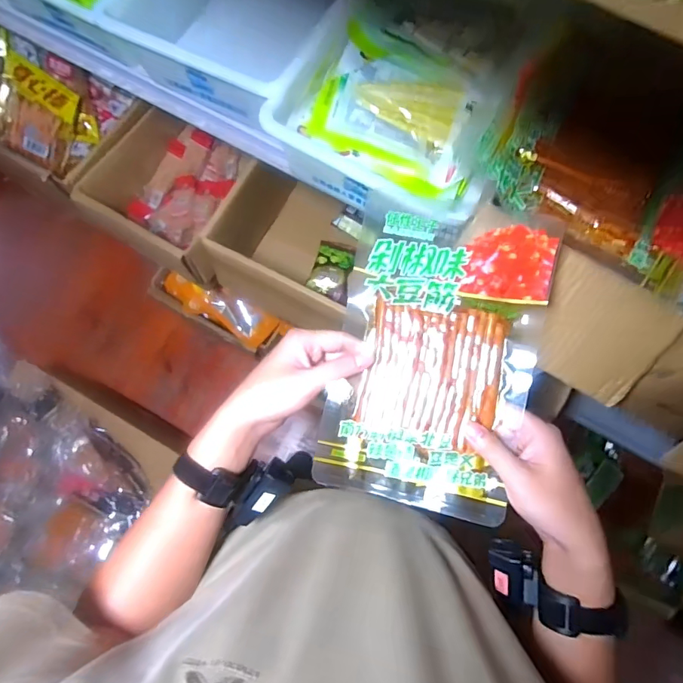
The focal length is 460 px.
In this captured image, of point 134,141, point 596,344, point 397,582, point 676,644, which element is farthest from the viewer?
point 676,644

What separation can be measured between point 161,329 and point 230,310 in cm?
55.6

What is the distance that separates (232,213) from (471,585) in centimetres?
68.6

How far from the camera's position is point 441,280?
432 millimetres

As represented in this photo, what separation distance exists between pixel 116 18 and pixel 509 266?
0.587 m

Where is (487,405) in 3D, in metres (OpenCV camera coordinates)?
(0.131, 0.058, 0.415)

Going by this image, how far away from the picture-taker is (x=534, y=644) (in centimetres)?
40.6

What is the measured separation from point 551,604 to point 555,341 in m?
0.248

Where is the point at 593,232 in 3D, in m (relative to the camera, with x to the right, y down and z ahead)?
(0.260, -0.112, 0.478)

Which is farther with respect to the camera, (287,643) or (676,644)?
(676,644)

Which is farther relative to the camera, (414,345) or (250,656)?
(414,345)

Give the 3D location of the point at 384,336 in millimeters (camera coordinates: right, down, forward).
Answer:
(40, -5, 431)

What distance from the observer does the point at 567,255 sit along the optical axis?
45.9 centimetres

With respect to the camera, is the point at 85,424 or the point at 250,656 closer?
the point at 250,656

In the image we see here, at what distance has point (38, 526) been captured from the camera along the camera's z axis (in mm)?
1098

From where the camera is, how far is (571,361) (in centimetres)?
49.4

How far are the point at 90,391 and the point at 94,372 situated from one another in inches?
5.92

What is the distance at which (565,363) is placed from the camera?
495 millimetres

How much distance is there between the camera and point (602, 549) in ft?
1.184

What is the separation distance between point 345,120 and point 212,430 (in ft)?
1.439

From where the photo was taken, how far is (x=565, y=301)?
0.476 meters

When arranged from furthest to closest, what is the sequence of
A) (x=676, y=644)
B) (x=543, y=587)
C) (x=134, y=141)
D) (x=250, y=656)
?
1. (x=676, y=644)
2. (x=134, y=141)
3. (x=543, y=587)
4. (x=250, y=656)

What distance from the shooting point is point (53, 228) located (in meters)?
1.627
